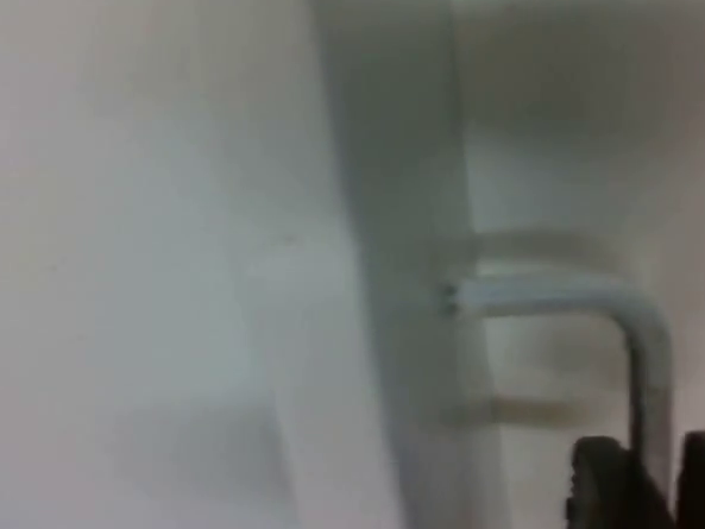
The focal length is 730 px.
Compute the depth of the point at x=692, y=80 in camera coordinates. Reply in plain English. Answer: Roughly 4.4 inches from the viewpoint.
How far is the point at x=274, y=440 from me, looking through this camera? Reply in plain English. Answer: The camera is 6.8 inches from the point at x=274, y=440.
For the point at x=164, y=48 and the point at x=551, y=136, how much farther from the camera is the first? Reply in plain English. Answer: My estimate is 0.8 inches.
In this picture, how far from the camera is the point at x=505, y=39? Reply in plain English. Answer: The depth is 4.7 inches.
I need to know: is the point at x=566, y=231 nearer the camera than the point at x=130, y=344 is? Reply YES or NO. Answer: YES
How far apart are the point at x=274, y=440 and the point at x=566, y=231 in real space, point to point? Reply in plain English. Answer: That's roughly 3.4 inches.
